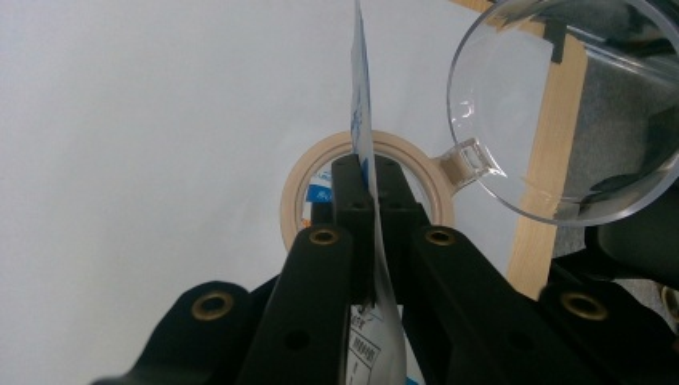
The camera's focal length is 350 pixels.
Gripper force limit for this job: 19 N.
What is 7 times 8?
56
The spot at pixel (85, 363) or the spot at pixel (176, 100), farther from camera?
The spot at pixel (176, 100)
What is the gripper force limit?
19 N
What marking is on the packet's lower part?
It has a black barcode-like set of stripes.
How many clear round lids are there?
There is one clear round lid.
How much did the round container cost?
Can't tell from the photo.
